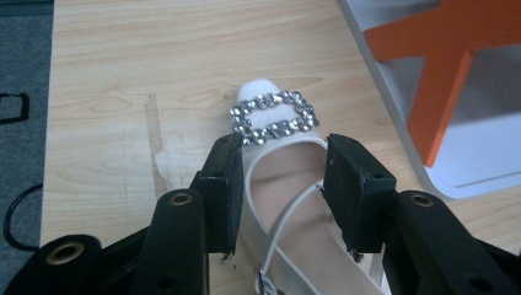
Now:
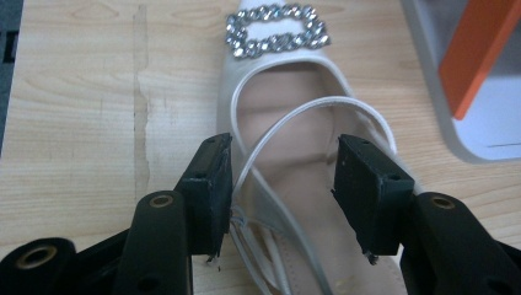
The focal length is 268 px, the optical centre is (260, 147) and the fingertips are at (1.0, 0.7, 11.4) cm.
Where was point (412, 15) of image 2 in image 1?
[379, 79]
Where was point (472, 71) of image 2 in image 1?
[435, 124]
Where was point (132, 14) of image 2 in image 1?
[143, 103]
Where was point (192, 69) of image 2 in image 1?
[201, 147]
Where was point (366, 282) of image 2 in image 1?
out of view
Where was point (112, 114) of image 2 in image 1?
[136, 196]
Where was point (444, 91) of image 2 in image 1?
[414, 143]
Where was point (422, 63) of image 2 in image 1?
[393, 119]
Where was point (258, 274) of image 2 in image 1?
out of view
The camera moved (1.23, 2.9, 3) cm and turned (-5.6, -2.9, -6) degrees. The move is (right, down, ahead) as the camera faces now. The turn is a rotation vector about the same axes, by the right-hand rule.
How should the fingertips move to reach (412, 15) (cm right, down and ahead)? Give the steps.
Match in image 1: (379, 79)
Lens distortion: small
Corrected for the turn = (379, 79) rotated by (5.6, 2.9, 6) degrees = (408, 63)
Disparity in y = 63 - 15 = 48 px
Pixels from centre = 63 - 147 = -84 px
Depth = (focal length * move down - pixels from centre * move ahead) / disparity = (268 * 2.9 - (-84) * 3) / 48 = (777.2 - (-252)) / 48 = 1029.2 / 48 = 21.4 cm
Right of the camera: about 12.2 cm
Down from the camera: about -10.7 cm
From the fingertips = (right, down, depth) - fingertips = (12.2, -10.7, 21.4) - (1.0, 0.7, 11.4) = (11.2, -11.4, 10.0) cm
Between the fingers? no
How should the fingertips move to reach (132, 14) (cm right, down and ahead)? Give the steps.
Match in image 1: (143, 103)
Lens distortion: small
Corrected for the turn = (143, 103) rotated by (5.6, 2.9, 6) degrees = (163, 65)
Disparity in y = 65 - 14 = 51 px
Pixels from centre = 65 - 147 = -82 px
Depth = (focal length * move down - pixels from centre * move ahead) / disparity = (268 * 2.9 - (-82) * 3) / 51 = (777.2 - (-246)) / 51 = 1023.2 / 51 = 20.1 cm
Right of the camera: about -9.7 cm
Down from the camera: about -10.2 cm
From the fingertips = (right, down, depth) - fingertips = (-9.7, -10.2, 20.1) - (1.0, 0.7, 11.4) = (-10.7, -10.9, 8.7) cm
Between the fingers? no
